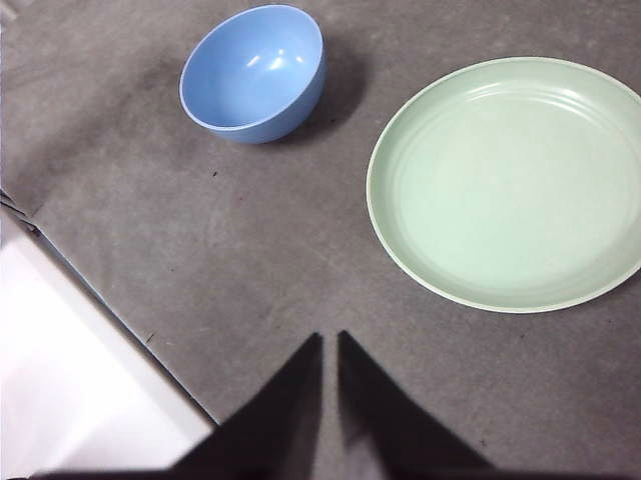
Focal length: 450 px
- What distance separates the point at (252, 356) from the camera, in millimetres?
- 345 millimetres
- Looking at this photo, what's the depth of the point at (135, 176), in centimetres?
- 45.8 centimetres
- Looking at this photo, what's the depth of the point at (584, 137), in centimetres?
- 33.2 centimetres
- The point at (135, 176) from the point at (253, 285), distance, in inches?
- 7.5 inches
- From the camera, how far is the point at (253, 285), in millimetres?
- 368 millimetres
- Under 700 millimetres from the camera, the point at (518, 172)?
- Yes
